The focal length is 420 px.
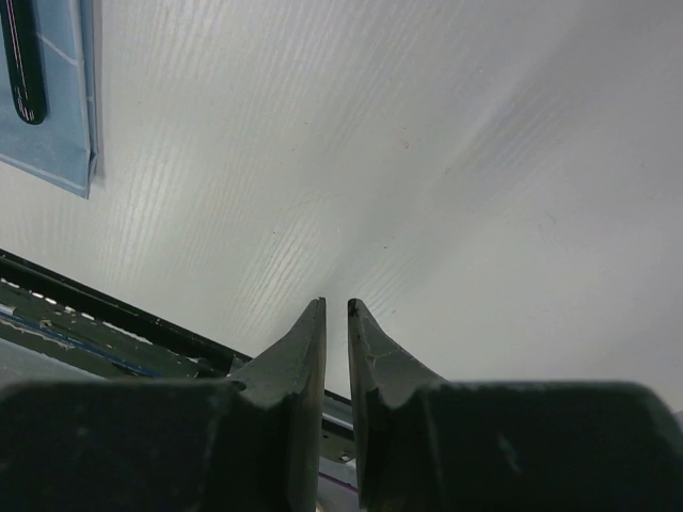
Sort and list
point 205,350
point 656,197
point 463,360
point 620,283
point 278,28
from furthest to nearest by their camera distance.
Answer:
point 205,350, point 463,360, point 620,283, point 656,197, point 278,28

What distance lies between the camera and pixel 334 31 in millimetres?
179

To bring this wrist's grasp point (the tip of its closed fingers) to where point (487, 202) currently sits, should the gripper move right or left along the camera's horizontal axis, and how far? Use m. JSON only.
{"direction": "right", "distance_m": 0.080}

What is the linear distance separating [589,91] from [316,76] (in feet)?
0.394

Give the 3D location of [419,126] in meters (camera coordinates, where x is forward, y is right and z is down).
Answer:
(0.201, 0.038, -0.063)

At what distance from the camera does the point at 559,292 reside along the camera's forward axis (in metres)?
0.258

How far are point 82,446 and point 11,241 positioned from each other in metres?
0.382

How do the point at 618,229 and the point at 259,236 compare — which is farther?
the point at 259,236

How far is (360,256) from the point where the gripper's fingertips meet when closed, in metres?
0.120

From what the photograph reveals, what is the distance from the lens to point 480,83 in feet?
0.599

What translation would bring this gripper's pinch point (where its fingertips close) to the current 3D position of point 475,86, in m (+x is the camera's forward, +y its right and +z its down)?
(0.035, 0.061, -0.093)

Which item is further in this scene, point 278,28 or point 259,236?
point 259,236

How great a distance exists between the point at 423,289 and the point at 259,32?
7.03 inches

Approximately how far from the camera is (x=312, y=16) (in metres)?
0.176

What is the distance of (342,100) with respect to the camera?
0.200m

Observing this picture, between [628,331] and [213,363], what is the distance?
34.5 centimetres

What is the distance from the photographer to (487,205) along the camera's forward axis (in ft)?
0.737

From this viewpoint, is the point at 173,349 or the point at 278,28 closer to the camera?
the point at 278,28

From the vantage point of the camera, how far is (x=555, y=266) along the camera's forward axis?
245mm

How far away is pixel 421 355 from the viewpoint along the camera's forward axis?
32.9 centimetres

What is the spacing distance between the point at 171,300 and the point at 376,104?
9.31 inches

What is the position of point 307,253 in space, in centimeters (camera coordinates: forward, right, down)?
(27.4, -2.2, -0.3)

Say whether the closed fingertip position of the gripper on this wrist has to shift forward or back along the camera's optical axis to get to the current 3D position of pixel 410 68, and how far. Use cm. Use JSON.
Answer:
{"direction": "forward", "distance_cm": 3.4}

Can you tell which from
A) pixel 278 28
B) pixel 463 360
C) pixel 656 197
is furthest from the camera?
pixel 463 360

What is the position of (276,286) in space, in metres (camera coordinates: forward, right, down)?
(0.303, -0.047, 0.021)

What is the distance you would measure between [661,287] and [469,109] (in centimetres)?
16.3

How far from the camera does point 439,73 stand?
0.600ft
